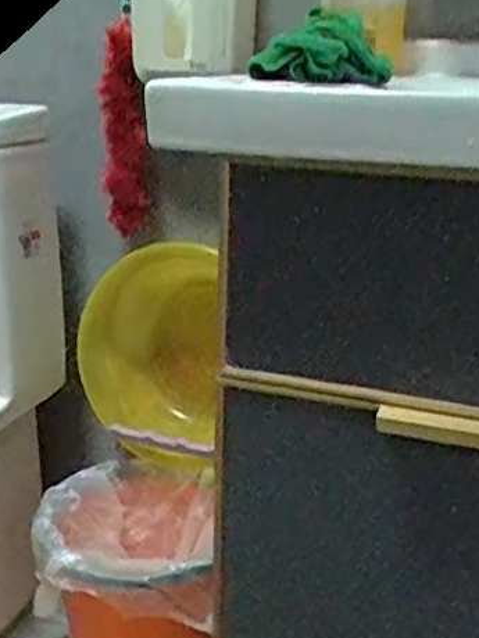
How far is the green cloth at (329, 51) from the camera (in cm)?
65.6
